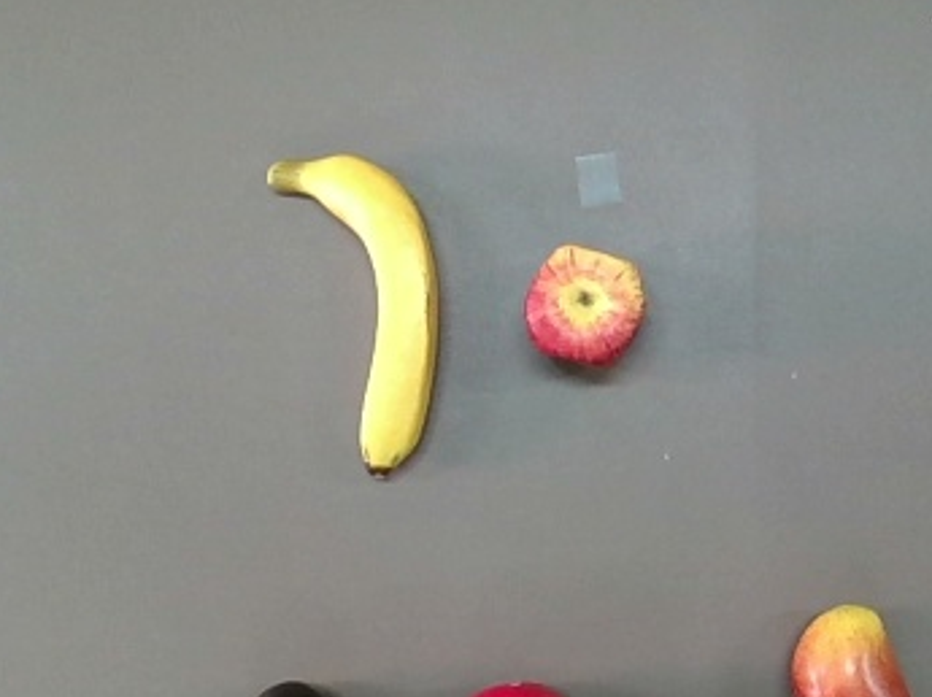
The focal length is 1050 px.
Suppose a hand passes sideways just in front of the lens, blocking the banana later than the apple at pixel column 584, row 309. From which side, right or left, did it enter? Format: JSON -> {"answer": "right"}
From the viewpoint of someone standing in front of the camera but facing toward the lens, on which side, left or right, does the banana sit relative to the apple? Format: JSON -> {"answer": "right"}
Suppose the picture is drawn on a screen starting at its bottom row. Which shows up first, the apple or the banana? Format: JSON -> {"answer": "the apple"}
